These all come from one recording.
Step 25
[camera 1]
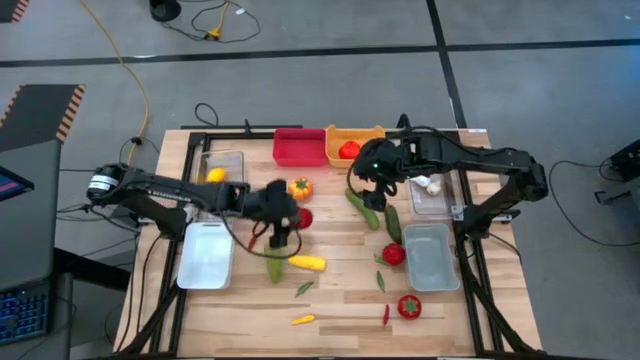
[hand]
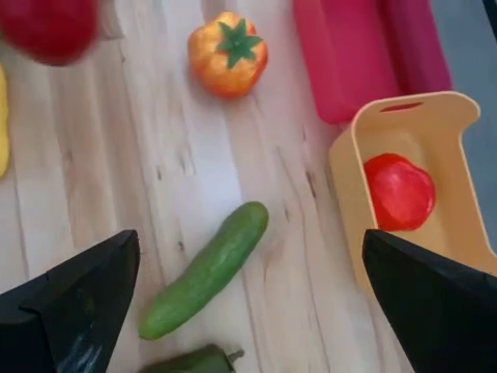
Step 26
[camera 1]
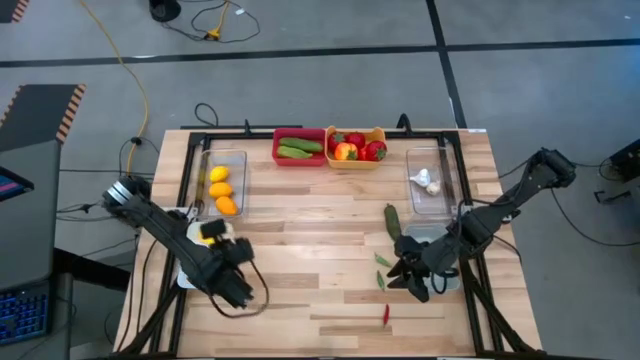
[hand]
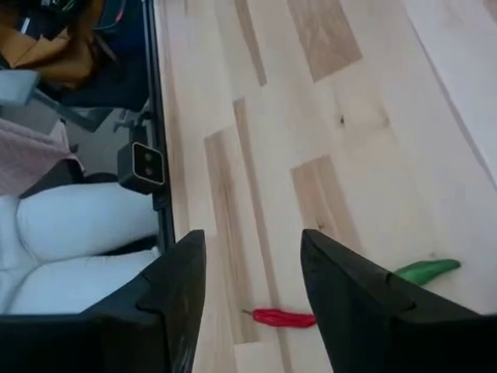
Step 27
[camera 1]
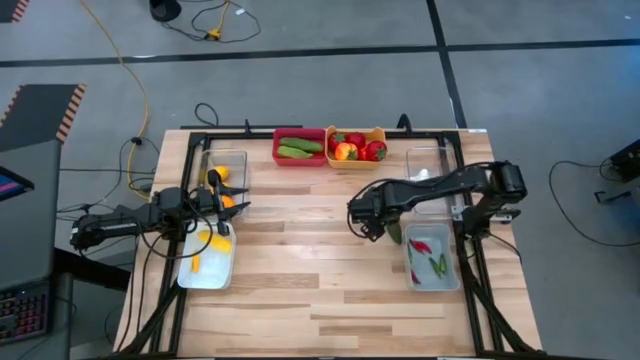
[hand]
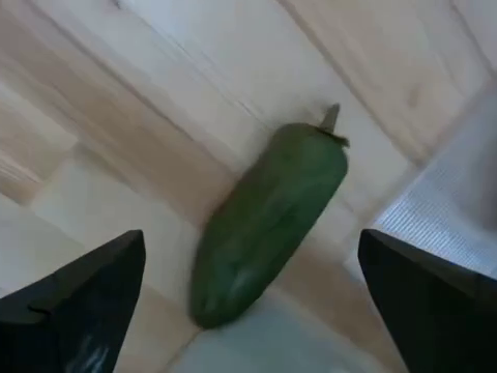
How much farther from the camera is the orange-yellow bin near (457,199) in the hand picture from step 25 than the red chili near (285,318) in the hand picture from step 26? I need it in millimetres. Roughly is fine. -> 96
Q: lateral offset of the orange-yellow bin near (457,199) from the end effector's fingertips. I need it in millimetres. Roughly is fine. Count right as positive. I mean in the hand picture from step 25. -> +244
